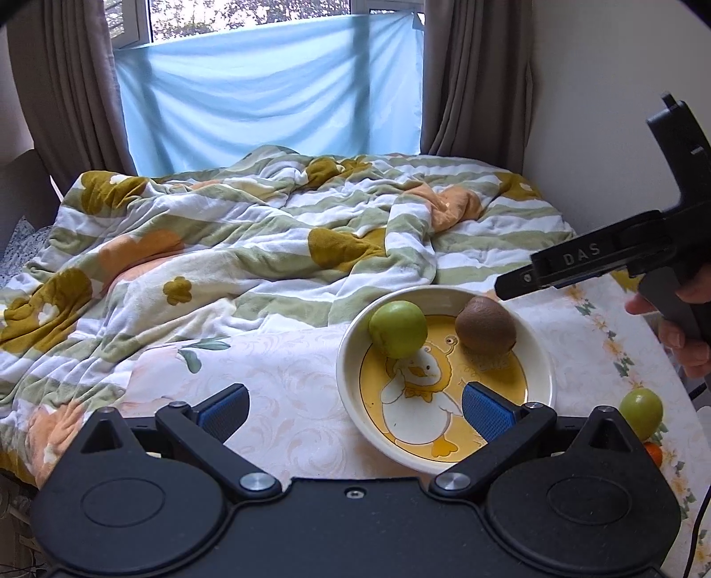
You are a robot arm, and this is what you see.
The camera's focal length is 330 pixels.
Comparing pixel 244,136 with pixel 598,215, the nearer to the camera is pixel 598,215.
The distance from the camera to pixel 617,344 is 12.5in.
From the lens, pixel 358,119 is about 49.9in away.
Pixel 609,209 appears at a camera distance of 30.6in.
From the lens, pixel 505,103 is about 42.6in away.
The z-distance from the camera to pixel 149,78 is 36.6in.
Pixel 609,209 and pixel 358,119 are 41.4in apart.
